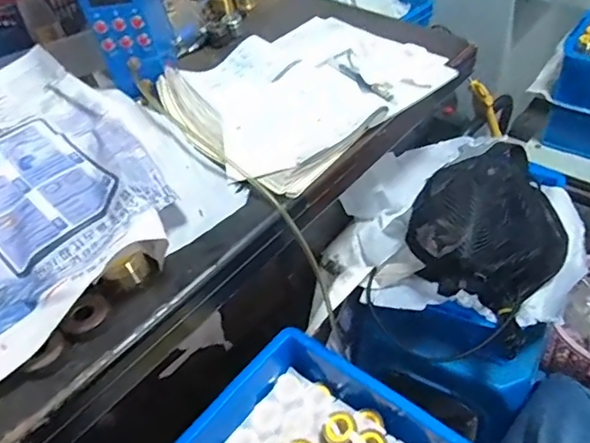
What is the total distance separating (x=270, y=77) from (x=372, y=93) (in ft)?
0.451

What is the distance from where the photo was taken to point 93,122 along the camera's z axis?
24.25 inches

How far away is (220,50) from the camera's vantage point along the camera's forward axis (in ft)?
2.605

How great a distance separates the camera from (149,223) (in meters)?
0.459

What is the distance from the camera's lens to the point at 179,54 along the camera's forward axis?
2.617ft

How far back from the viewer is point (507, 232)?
65.8 centimetres

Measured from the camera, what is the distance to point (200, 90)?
28.01 inches

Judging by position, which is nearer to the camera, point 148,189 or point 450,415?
point 148,189

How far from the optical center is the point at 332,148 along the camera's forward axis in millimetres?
582

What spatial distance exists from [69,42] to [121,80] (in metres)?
0.204

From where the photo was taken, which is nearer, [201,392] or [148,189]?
[148,189]

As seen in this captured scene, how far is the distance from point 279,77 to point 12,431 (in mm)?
475

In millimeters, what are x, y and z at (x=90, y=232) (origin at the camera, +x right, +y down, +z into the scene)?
(-180, 11, 479)

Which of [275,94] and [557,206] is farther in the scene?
[557,206]

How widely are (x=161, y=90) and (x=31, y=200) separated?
198 mm

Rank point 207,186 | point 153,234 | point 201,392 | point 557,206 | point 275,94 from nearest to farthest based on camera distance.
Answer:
point 153,234 → point 207,186 → point 275,94 → point 557,206 → point 201,392

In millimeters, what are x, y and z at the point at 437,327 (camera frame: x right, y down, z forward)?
(203, 150, 686)

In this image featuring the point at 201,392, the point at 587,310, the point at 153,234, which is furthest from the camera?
the point at 587,310

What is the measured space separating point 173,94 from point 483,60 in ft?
3.488

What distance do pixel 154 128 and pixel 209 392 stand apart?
46.2cm

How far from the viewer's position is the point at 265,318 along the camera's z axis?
35.11 inches

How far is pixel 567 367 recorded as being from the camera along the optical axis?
995 mm

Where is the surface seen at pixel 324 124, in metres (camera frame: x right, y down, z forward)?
(0.038, -0.116, 0.606)
